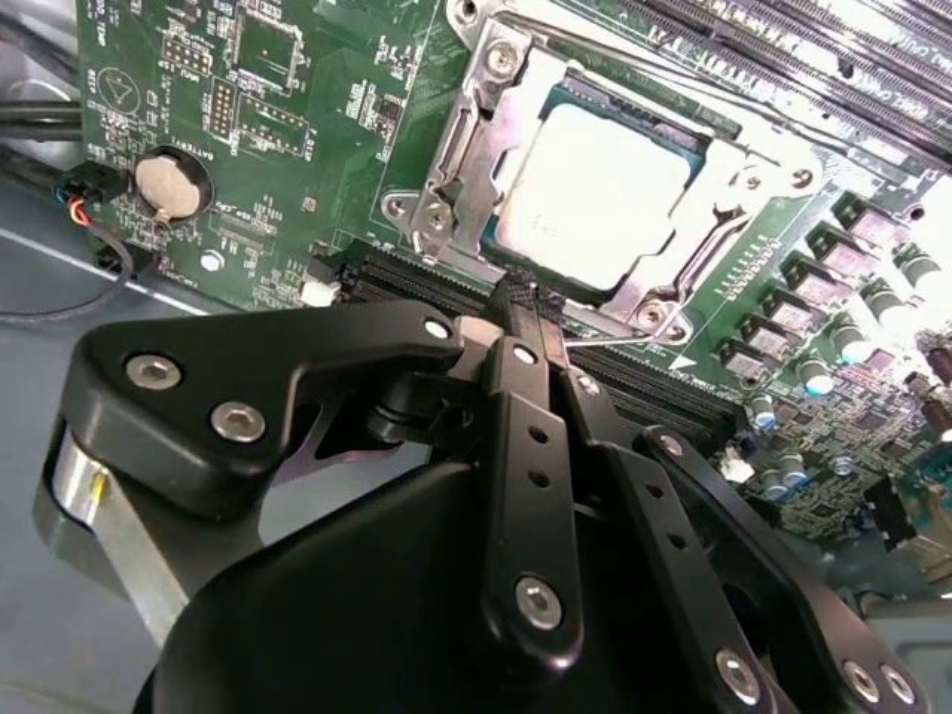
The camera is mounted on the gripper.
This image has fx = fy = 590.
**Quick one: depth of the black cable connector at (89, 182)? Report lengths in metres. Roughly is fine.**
~0.17 metres

